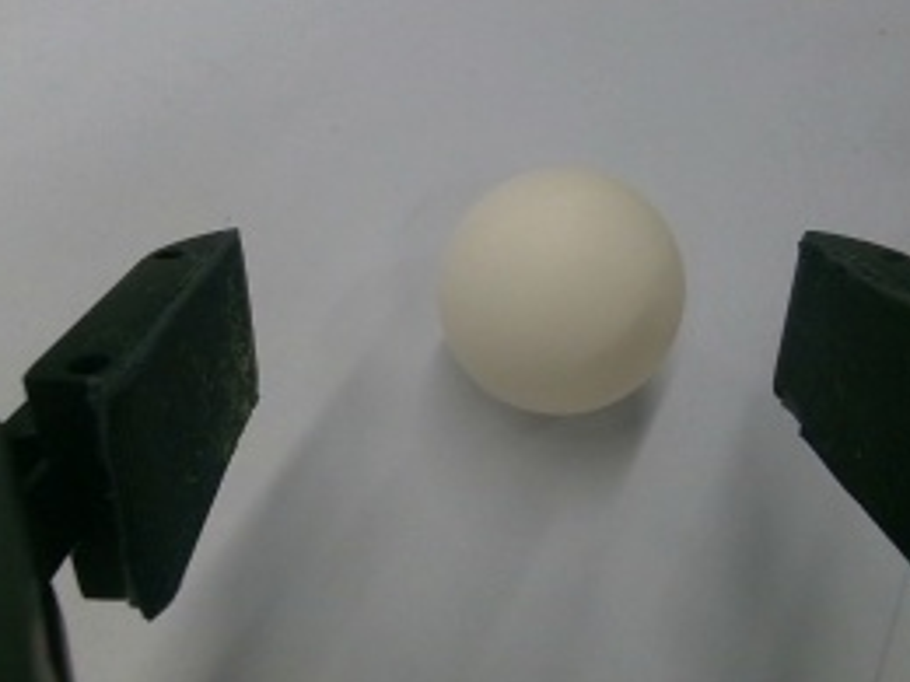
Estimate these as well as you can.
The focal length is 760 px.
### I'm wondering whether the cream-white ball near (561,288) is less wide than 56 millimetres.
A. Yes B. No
A. Yes

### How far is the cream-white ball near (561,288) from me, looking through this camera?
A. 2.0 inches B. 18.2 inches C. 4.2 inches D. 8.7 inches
C. 4.2 inches

